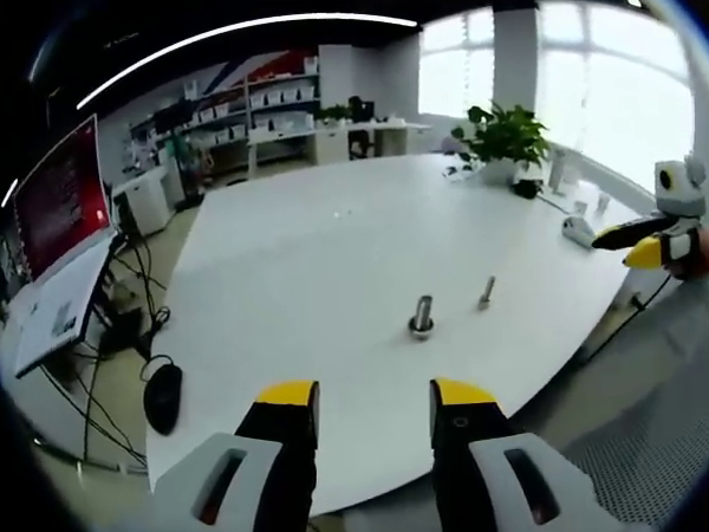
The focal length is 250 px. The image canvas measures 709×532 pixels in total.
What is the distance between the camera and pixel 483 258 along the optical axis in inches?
19.00

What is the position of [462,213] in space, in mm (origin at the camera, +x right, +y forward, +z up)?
(310, 663, 153)

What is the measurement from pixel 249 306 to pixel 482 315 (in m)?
0.392

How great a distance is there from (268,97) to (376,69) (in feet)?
8.049

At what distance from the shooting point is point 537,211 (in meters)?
0.689

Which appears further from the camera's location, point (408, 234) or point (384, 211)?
point (384, 211)

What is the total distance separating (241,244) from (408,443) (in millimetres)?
560

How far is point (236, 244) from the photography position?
1.928 ft

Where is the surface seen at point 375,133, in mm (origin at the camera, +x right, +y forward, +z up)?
(328, 3900, 2307)

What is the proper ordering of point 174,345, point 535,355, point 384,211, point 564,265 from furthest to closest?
point 384,211 → point 564,265 → point 174,345 → point 535,355

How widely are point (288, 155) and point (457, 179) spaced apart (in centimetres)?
481.0

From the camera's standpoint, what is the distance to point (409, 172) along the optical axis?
101.1cm

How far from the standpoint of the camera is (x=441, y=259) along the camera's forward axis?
48.6 cm

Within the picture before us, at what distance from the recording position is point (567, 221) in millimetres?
542

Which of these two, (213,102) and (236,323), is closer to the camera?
(236,323)

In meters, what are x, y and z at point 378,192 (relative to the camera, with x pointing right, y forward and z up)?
(0.079, 0.806, 0.246)

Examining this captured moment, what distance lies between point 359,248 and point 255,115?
5.481 m

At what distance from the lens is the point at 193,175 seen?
345.5 cm

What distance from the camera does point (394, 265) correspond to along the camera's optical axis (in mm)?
478

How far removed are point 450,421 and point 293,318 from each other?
34.2 centimetres

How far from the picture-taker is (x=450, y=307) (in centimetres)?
38.0

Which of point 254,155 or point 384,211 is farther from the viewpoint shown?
point 254,155

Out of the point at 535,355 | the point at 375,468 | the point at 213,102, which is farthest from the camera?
the point at 213,102
